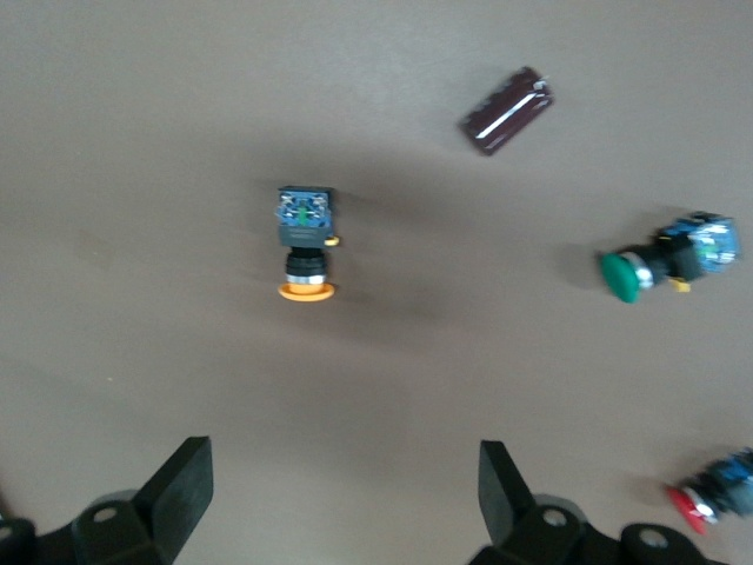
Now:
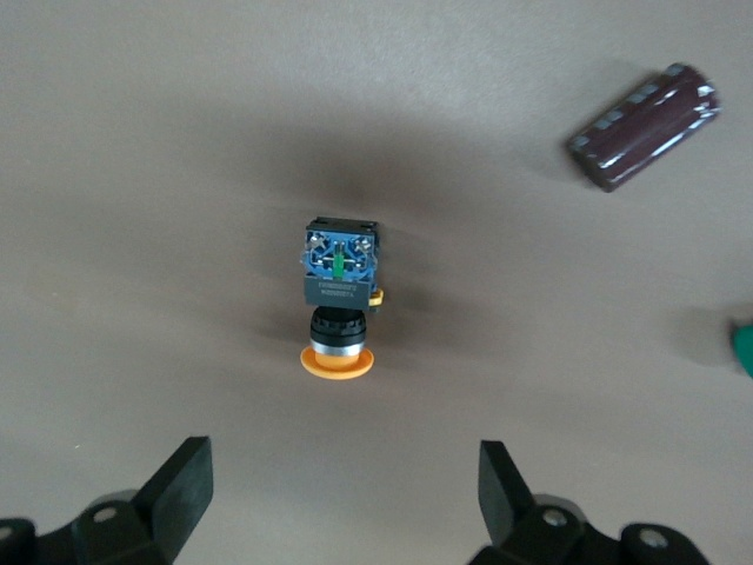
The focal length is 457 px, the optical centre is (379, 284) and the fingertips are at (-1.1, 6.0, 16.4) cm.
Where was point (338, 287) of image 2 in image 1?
[303, 231]
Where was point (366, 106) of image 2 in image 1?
[319, 103]
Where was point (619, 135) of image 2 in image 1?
[489, 116]
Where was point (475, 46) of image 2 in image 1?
[392, 59]
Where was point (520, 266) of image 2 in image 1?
[437, 216]
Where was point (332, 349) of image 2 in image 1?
[301, 278]
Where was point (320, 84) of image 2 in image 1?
[285, 88]
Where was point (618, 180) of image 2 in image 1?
[492, 147]
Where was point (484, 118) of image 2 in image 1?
[402, 108]
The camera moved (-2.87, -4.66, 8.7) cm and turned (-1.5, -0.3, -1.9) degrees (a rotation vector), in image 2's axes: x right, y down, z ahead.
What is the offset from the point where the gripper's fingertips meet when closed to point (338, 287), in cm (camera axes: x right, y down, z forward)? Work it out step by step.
In image 1: (303, 231)
Lens distortion: small
With the camera's turn undone = (303, 231) rotated by (1.5, 0.3, 1.9) degrees = (307, 216)
Parallax in y = 216 − 287 = -71 px
Pixels from centre = 216 − 284 = -68 px
Depth = (focal length × move down − pixels from centre × move ahead) / parallax = (457 × (-4.66) − (-68) × 8.7) / (-71) = (-2129.62 − (-591.6)) / (-71) = -1538.02 / (-71) = 21.7 cm
Right of the camera = (x − centre x) × depth / focal length = (338 − 379) × 21.7 / 457 = -1.9 cm
Down from the camera = (y − centre y) × depth / focal length = (287 − 284) × 21.7 / 457 = 0.1 cm
From the fingertips = (right, down, depth) − fingertips = (-1.9, 0.1, 21.7) − (-1.1, 6.0, 16.4) = (-0.8, -5.9, 5.3) cm
Would the fingertips close on that exact spot? no
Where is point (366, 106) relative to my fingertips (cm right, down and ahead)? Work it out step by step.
In image 1: (319, 103)
Lens distortion: small
With the camera's turn undone = (319, 103) rotated by (1.5, 0.3, 1.9) degrees = (327, 87)
Parallax in x = 327 − 366 = -39 px
Pixels from centre = 327 − 379 = -52 px
Depth = (focal length × move right − pixels from centre × move ahead) / parallax = (457 × (-2.87) − (-52) × 8.7) / (-39) = (-1311.59 − (-452.4)) / (-39) = -859.19 / (-39) = 22.0 cm
Right of the camera = (x − centre x) × depth / focal length = (366 − 379) × 22.0 / 457 = -0.6 cm
Down from the camera = (y − centre y) × depth / focal length = (106 − 284) × 22.0 / 457 = -8.6 cm
From the fingertips = (right, down, depth) − fingertips = (-0.6, -8.6, 22.0) − (-1.1, 6.0, 16.4) = (0.5, -14.6, 5.6) cm
Would the fingertips close on that exact spot? no
